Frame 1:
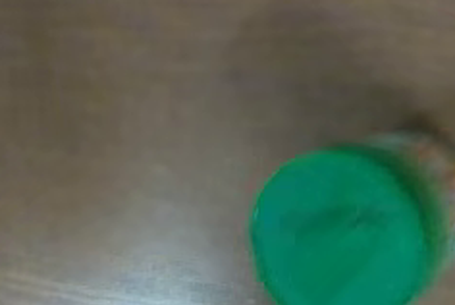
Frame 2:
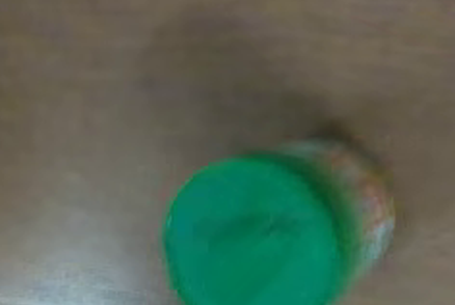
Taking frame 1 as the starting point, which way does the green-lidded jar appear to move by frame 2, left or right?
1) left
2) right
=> 1
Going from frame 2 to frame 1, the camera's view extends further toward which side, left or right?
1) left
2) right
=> 1
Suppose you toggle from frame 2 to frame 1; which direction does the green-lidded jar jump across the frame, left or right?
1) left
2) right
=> 2
